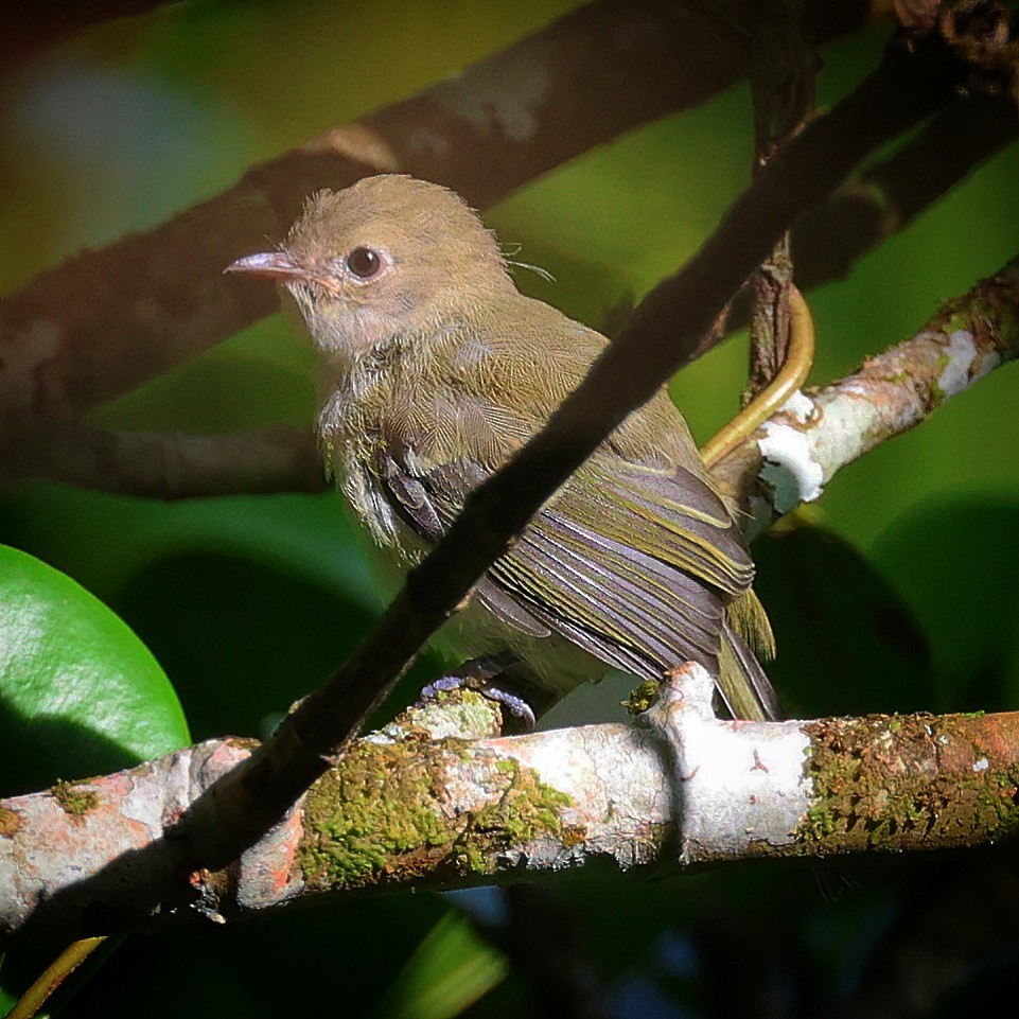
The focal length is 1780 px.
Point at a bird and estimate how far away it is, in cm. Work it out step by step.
Position in the image: (468, 416)
Opposite edges: (306, 199), (735, 717)
Size in the image = √((735 - 306)² + (717 - 199)²) = 673 px
True size ≈ 9.0 cm
Depth = focal length × true size / size in the image = 1780 × 9.0 / 673 = 23.8 cm
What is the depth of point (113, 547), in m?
0.224
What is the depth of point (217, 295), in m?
0.184
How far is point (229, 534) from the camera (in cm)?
22.9
